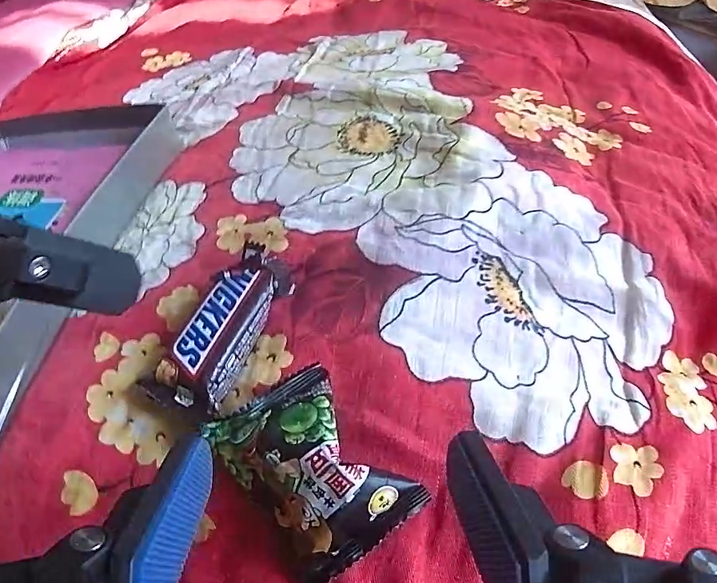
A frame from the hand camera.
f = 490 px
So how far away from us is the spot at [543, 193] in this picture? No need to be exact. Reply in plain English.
The depth is 228 millimetres.
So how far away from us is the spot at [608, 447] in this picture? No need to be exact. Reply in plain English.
The depth is 157 millimetres.
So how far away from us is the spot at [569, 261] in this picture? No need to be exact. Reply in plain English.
The depth is 204 millimetres.
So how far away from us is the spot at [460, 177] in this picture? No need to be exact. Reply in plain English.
The depth is 240 millimetres.
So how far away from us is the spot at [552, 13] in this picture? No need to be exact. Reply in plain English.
The depth is 466 millimetres.
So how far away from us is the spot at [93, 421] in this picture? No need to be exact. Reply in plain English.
The depth is 179 millimetres.
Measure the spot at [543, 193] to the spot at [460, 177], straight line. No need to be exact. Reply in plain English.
approx 43 millimetres
